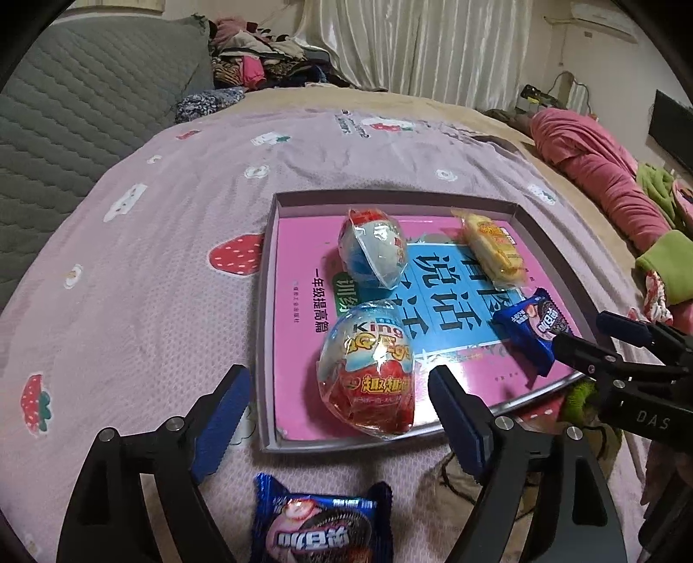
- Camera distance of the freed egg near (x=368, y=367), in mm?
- About 123 mm.
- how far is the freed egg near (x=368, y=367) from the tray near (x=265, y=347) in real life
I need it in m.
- About 0.068 m.
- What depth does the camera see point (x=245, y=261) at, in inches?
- About 8.9 in.
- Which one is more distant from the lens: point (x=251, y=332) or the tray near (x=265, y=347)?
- Point (x=251, y=332).
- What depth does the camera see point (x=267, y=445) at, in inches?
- About 4.4 in.
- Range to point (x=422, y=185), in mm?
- About 322 mm.
